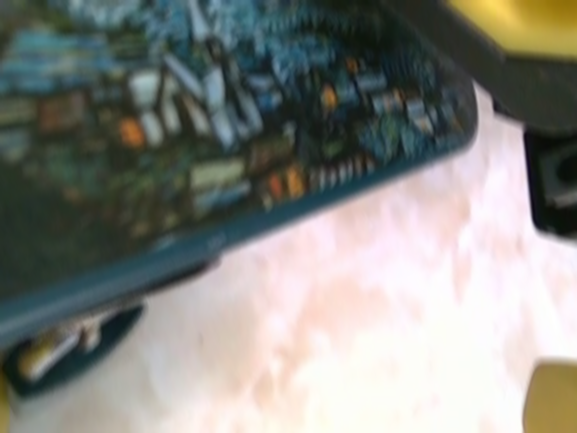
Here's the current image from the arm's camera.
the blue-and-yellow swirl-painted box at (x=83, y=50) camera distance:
6.3 cm
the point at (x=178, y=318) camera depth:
15.1 cm
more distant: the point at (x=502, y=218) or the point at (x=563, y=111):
The point at (x=502, y=218)
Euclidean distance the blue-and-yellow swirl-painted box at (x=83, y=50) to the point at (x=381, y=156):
4.6 cm
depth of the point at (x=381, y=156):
9.1 cm
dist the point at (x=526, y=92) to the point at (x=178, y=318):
10.3 cm
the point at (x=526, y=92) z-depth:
7.5 cm
